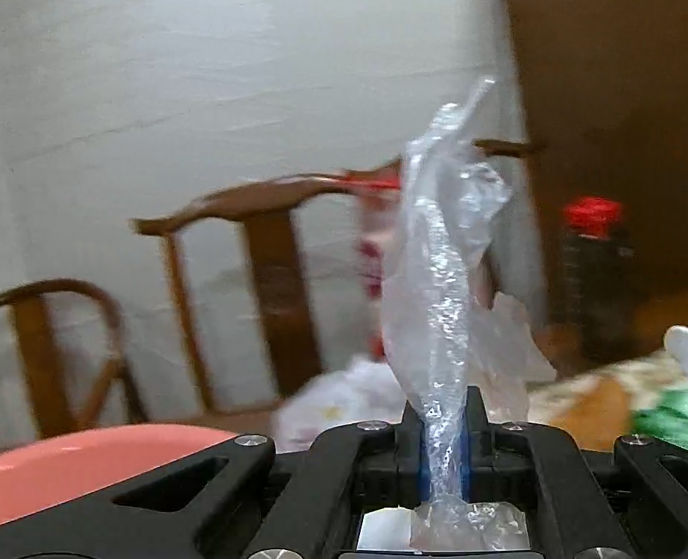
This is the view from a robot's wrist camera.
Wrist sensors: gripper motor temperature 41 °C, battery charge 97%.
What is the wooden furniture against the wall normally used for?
It is normally used for sitting on.
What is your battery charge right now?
My battery charge is 97%.
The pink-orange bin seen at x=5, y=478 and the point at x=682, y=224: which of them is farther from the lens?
the point at x=682, y=224
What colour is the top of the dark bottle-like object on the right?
Bright red
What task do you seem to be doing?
I seem to be picking up or moving a clear, crumpled piece of plastic with my gripper.
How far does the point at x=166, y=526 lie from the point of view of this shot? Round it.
3 inches
